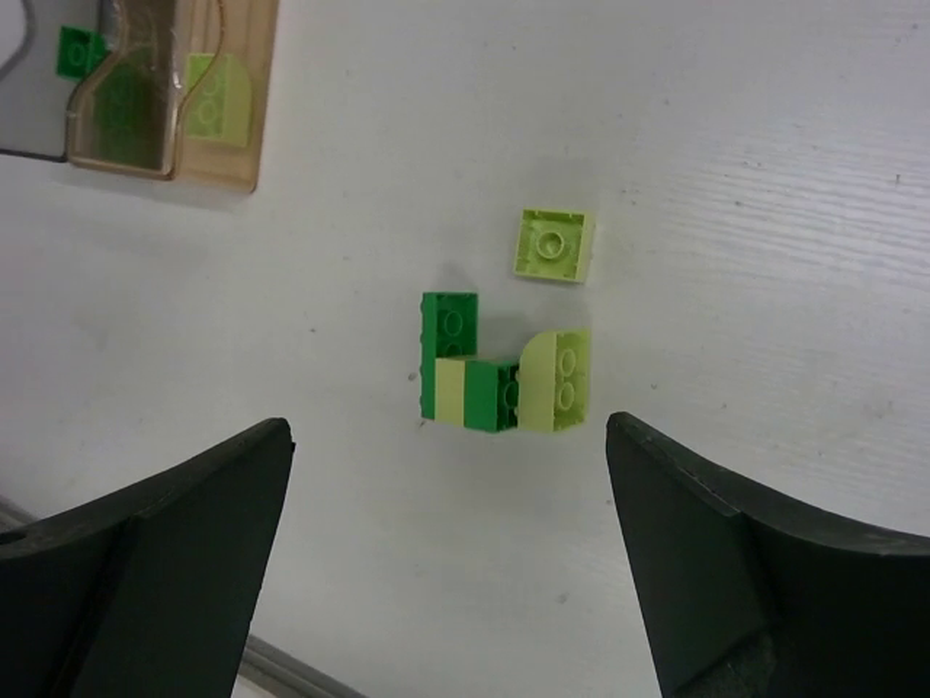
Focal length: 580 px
| lateral gap to the dark green lego at pixel 491,388 (cm; use signs: + is right) | +1.6 |
